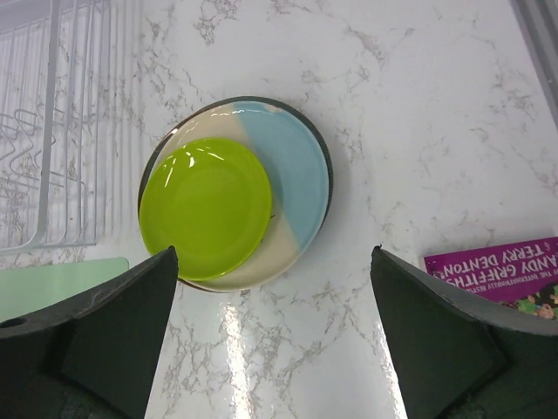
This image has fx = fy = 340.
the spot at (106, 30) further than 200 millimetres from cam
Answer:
yes
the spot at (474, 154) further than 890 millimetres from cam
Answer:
no
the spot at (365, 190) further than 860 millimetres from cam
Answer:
no
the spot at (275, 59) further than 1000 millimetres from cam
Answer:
no
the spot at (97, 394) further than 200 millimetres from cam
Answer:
no
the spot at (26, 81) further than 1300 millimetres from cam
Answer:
no
